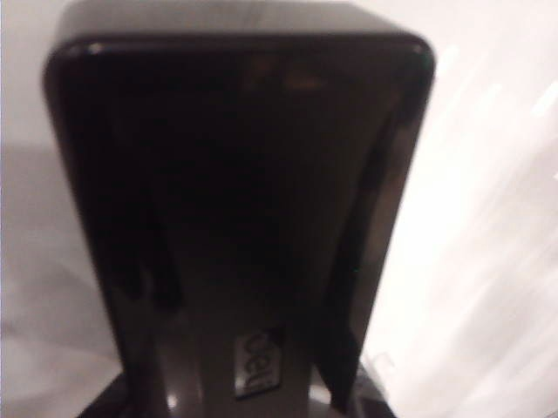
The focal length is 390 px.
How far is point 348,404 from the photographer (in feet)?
0.303

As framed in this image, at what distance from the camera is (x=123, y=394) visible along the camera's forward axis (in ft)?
0.260

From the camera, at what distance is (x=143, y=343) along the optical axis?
6.6 cm

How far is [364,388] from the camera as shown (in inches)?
3.38

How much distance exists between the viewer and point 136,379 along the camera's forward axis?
0.070 metres

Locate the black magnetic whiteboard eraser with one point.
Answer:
(235, 199)
